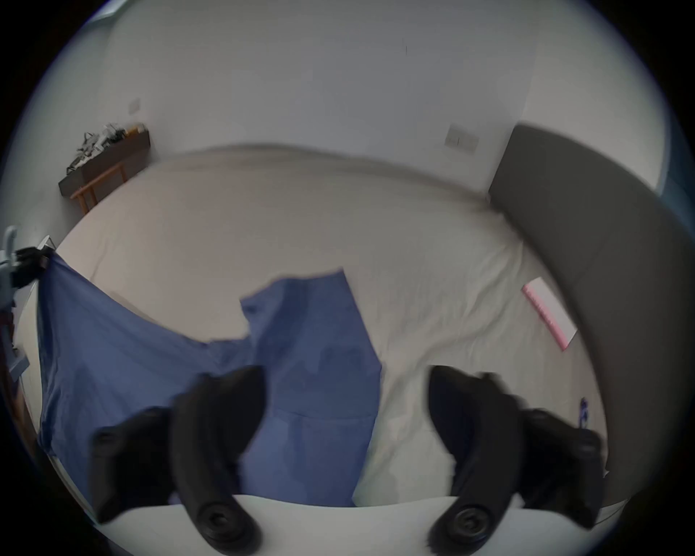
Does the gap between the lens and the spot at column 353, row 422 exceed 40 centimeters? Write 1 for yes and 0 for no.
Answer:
0
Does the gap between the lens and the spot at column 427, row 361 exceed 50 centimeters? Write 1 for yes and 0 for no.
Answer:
0
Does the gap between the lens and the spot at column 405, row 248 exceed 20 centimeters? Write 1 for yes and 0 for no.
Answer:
1
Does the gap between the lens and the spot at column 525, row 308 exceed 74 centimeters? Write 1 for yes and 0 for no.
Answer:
0
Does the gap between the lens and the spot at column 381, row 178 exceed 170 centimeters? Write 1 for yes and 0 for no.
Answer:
0
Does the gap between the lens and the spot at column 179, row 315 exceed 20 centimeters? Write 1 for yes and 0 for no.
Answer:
1
